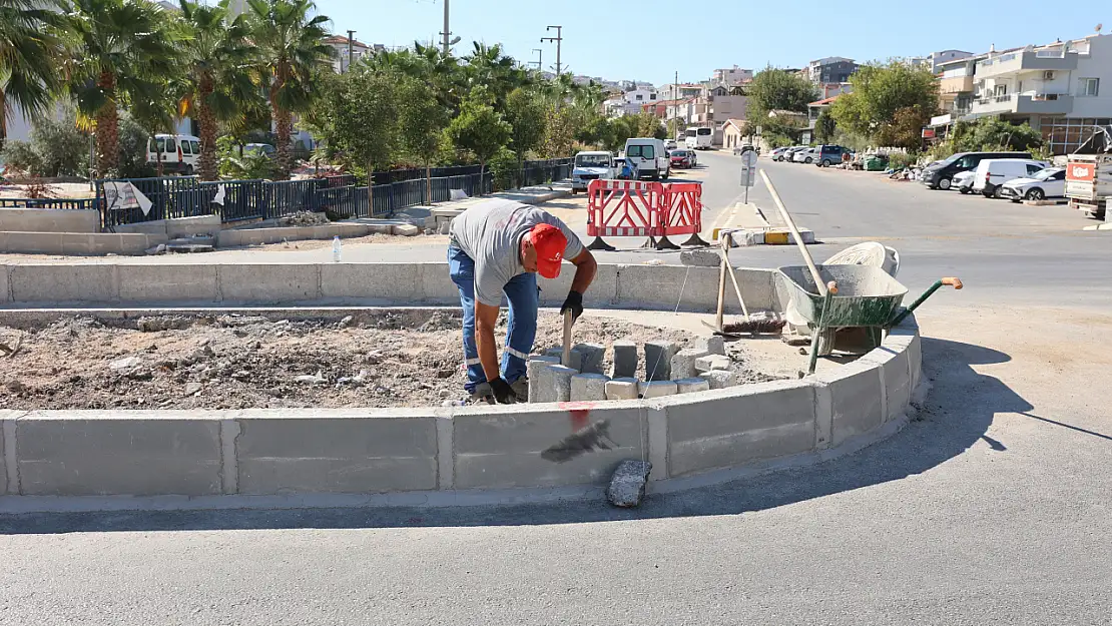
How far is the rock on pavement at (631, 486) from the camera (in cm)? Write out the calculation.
Endpoints: (628, 460), (628, 508)
Real size ≈ 25.2 cm
Size in the image = 508 − 460 = 48 px
Focal length ≈ 1030 px
Depth = focal length × real size / size in the image = 1030 × 25.2 / 48 = 540.8 cm
